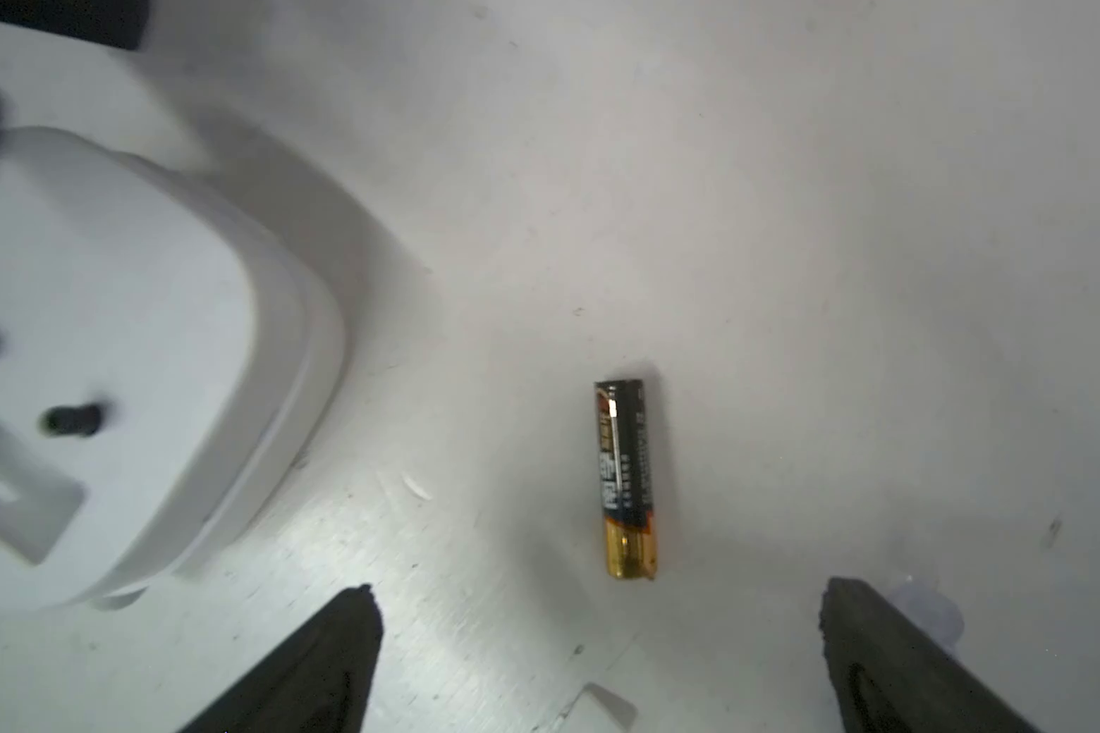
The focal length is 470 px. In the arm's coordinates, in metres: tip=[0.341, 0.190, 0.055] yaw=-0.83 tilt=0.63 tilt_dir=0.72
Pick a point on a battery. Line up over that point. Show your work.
Battery: pixel (627, 476)
Where the gripper would land: (565, 537)
Gap right in the picture ≈ 0.016 m
Gap up in the picture ≈ 0.017 m
Picture right, in the arm's axes = (cos(yaw), sin(yaw)) = (cos(-0.83), sin(-0.83)) = (0.675, -0.738)
Picture up, in the arm's axes = (-sin(yaw), cos(yaw)) = (0.738, 0.675)
Move = gap right × picture right + gap up × picture up = 0.016 × (0.675, -0.738) + 0.017 × (0.738, 0.675) = (0.023, 0.000) m
Goal = tip + move = (0.341, 0.190) + (0.023, 0.000) = (0.364, 0.190) m
Distance to move = √(0.023² + 0.000²) = 0.023 m
Lined up already (within 0.02 m)? 0.023 ≥ 0.02, so no
